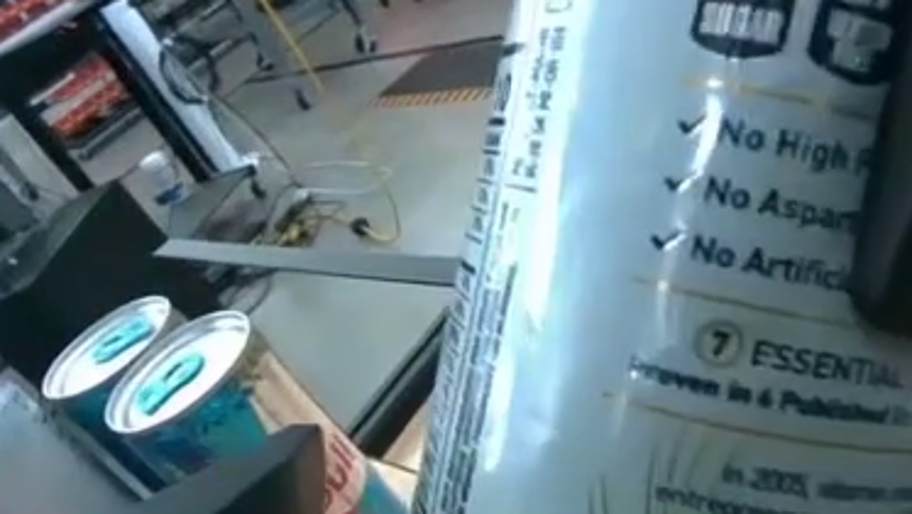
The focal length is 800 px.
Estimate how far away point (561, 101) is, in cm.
7.2
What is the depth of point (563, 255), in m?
0.072
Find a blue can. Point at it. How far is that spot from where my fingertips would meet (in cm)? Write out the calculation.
Where the fingertips would meet: at (601, 461), depth ≈ 11.0 cm
Blue can: at (182, 414), depth ≈ 23.0 cm
Forward = object depth − fingertip depth = 23.0 − 11.0 = 12.0 cm
Right of the fingertips ≈ -11.1 cm
Down from the fingertips ≈ 0.8 cm
Straight-line distance = √(forward² + right² + down²) = √(12.0² + (-11.1)² + 0.8²) = 16.4 cm
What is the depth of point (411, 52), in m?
3.928
